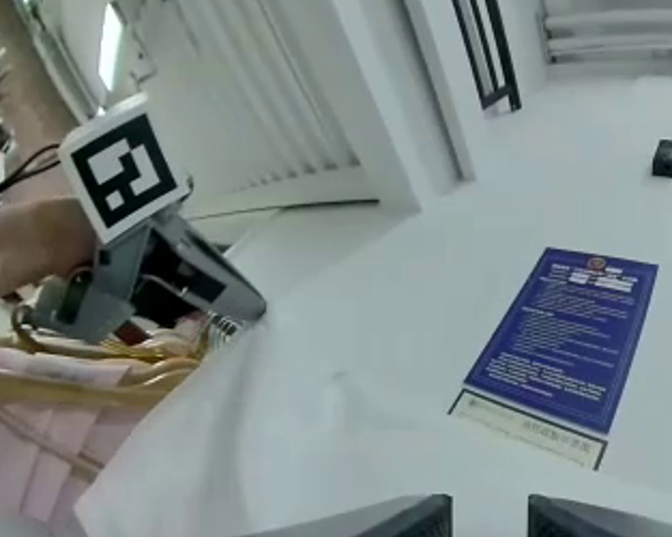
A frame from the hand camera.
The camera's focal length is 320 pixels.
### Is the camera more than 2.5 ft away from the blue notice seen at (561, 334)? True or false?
false

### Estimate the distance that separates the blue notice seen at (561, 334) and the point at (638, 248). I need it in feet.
around 1.1 ft

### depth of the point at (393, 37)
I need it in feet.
around 3.7 ft

